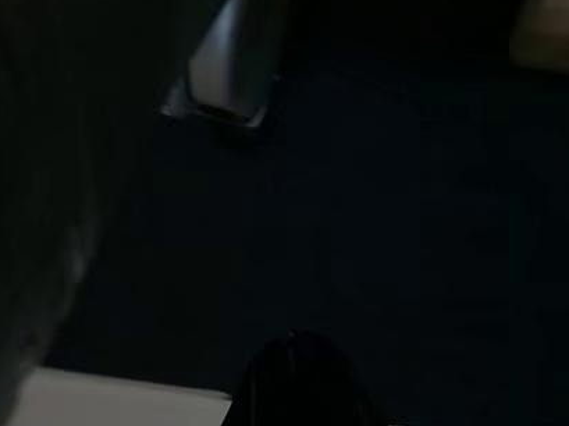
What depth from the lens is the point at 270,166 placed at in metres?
0.565

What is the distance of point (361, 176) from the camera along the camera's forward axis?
0.570 metres

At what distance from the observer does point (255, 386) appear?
0.083 m

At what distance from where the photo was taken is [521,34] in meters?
0.516

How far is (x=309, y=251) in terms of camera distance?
58.6 centimetres

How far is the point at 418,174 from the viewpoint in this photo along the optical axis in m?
0.572

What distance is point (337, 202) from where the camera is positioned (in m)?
0.575

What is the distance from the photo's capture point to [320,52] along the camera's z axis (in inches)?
21.27

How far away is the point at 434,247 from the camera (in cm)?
58.7
